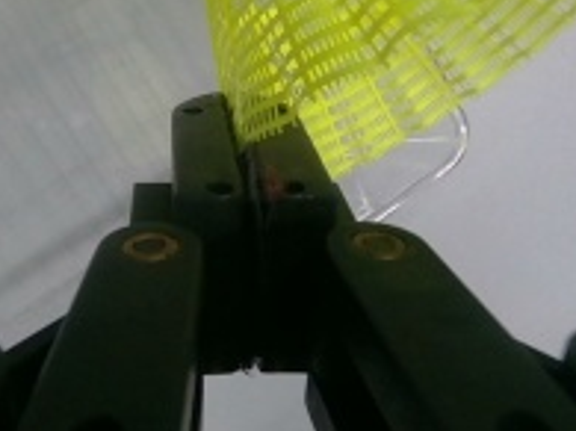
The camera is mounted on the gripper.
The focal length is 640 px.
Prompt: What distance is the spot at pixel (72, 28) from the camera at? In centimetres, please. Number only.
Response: 20.3

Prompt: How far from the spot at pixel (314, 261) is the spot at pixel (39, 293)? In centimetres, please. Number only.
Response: 15.0

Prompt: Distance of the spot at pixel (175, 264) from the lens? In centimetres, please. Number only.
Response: 7.6

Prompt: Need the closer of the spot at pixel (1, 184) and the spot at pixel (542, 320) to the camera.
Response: spot at pixel (1, 184)

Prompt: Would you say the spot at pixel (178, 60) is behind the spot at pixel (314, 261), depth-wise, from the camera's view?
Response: Yes

